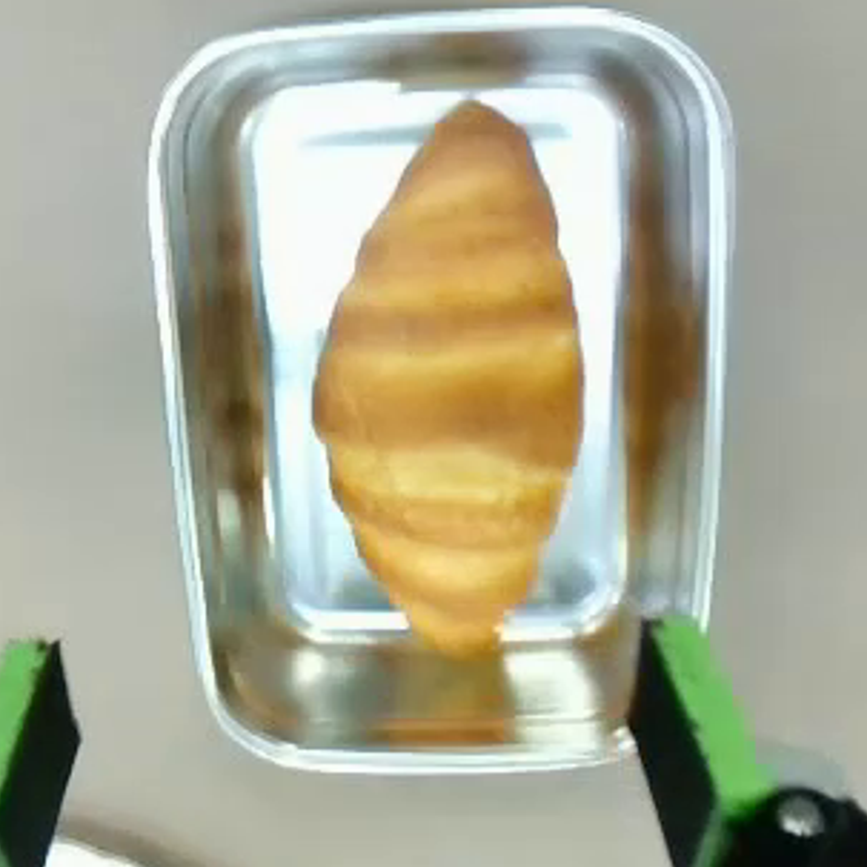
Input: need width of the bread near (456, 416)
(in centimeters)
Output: My estimate is 6.3 centimeters.
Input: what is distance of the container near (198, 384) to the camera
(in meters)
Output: Somewhere near 0.240 meters.
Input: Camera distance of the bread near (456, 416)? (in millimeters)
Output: The depth is 232 millimeters.
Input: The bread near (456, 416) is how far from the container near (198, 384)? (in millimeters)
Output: That's roughly 60 millimeters.
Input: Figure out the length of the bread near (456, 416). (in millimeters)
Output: It's 138 millimeters long.
